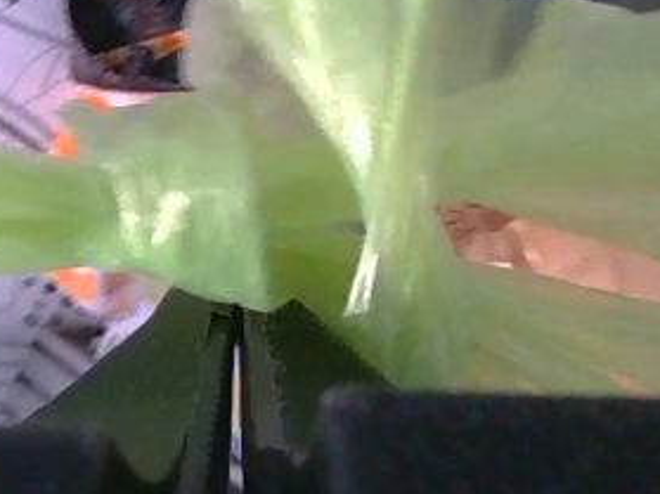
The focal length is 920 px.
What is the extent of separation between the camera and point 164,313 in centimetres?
11.0

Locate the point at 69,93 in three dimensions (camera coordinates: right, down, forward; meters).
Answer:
(-0.220, -0.129, 0.753)

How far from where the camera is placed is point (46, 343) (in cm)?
80.1

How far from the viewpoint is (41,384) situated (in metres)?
0.789

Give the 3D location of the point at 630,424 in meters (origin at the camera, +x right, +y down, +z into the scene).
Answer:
(0.011, 0.007, 0.037)

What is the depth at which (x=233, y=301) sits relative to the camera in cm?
11.5

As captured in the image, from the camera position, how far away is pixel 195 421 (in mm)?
80

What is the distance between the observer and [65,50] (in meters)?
0.738

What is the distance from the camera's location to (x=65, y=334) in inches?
31.30

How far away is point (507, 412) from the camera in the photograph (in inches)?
1.43

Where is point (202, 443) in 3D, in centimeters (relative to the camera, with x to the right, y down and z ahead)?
(-1.0, 1.6, 7.5)

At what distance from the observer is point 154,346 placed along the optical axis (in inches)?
3.90
